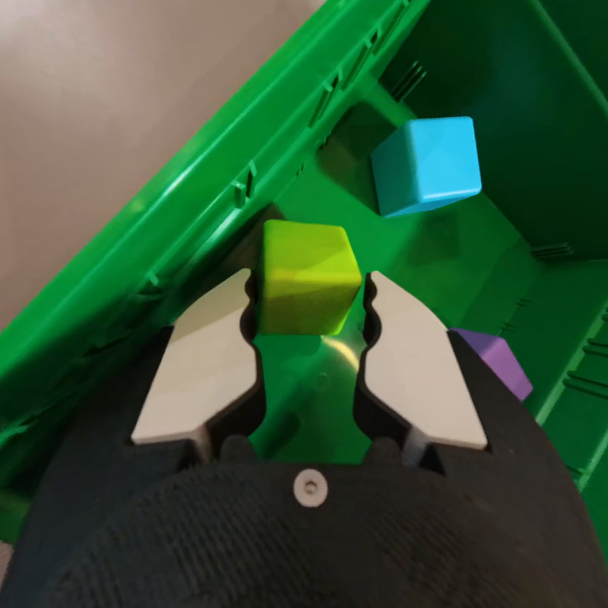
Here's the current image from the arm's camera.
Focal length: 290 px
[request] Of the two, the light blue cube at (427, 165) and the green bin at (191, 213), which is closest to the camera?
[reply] the green bin
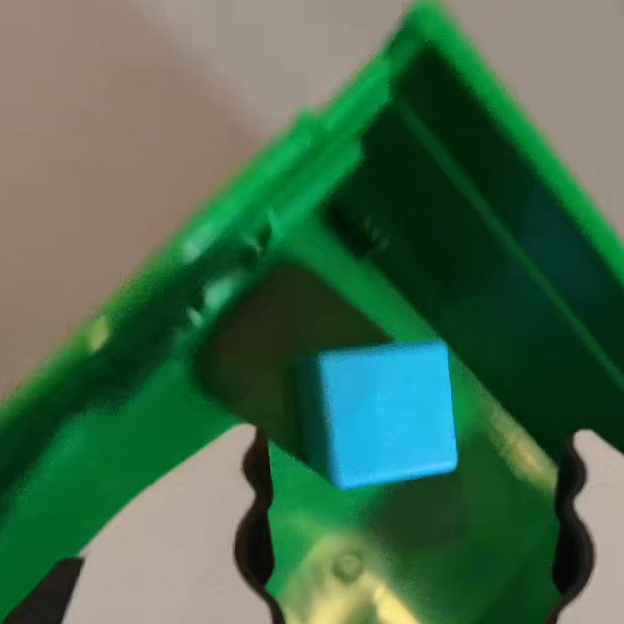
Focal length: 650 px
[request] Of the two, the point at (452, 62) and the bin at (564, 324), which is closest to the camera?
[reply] the point at (452, 62)
